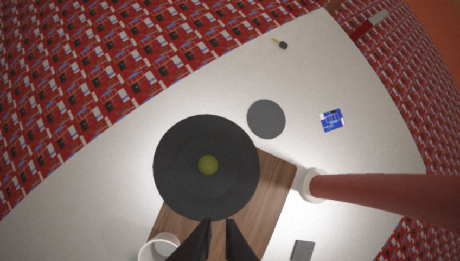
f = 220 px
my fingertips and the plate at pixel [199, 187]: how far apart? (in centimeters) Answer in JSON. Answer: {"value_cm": 32.8}
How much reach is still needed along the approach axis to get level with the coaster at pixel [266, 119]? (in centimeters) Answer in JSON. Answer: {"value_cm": 38.4}
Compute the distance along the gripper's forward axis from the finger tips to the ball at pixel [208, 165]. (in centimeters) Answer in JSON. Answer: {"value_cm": 29.0}
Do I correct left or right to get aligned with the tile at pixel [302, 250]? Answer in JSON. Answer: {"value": "right"}
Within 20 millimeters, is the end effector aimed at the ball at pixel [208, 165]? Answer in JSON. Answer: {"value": false}
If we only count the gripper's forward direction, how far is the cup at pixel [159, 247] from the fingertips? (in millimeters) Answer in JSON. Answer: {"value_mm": 268}
